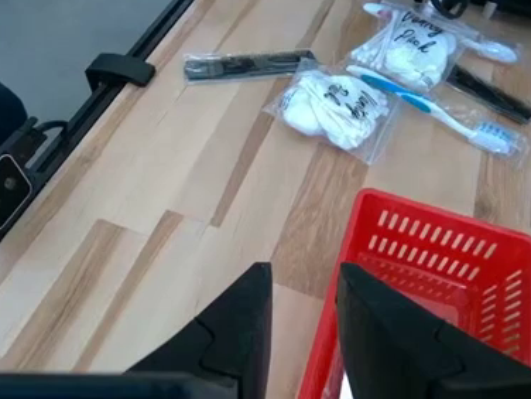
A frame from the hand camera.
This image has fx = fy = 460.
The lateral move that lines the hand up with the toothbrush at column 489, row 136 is 18.9 centimetres to the right.
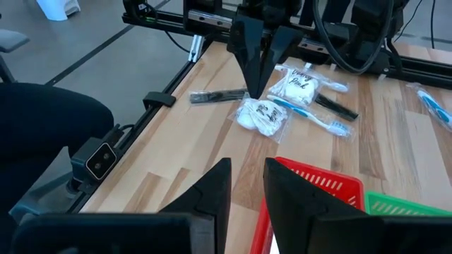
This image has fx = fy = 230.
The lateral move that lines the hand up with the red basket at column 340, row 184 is 13.8 centimetres to the right.
